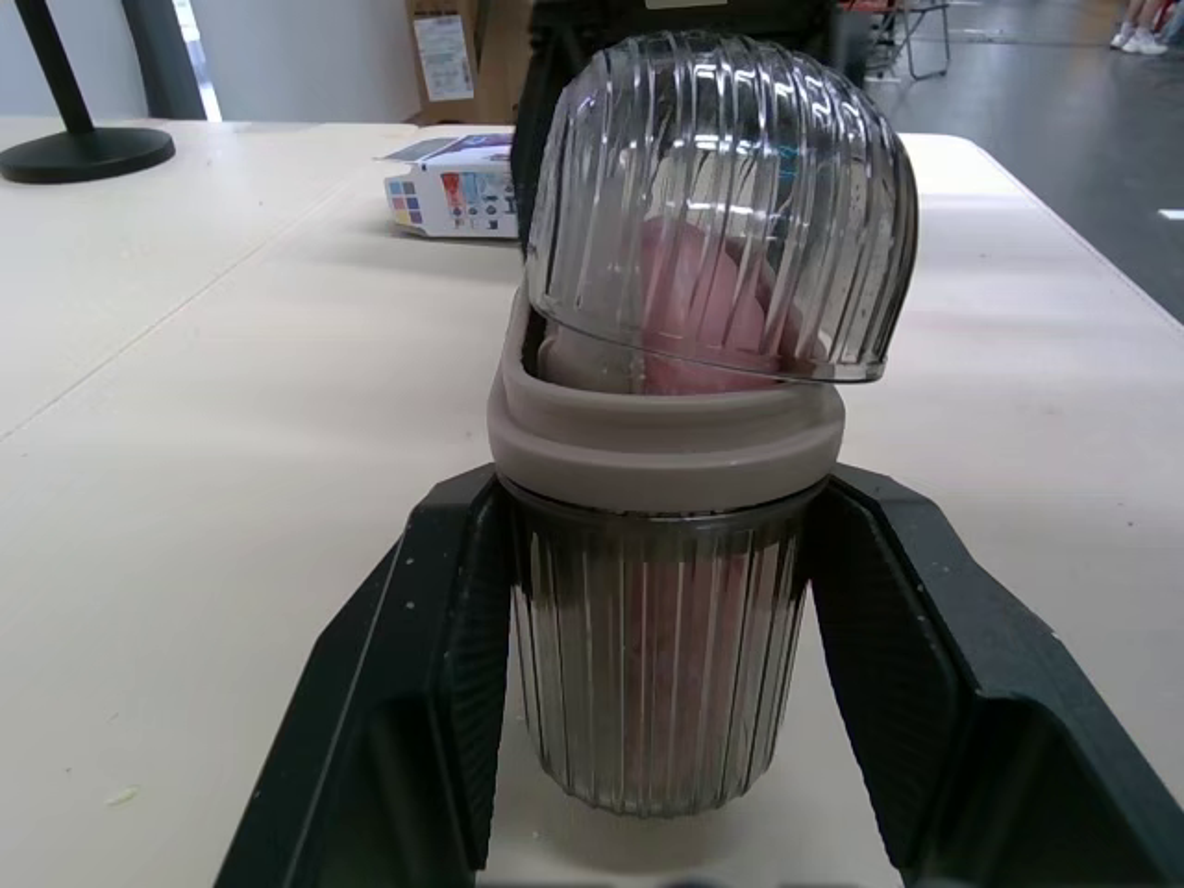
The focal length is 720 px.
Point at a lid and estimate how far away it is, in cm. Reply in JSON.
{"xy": [726, 211], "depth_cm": 7.2}
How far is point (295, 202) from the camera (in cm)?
42.2
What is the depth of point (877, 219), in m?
0.075
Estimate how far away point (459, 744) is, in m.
0.062
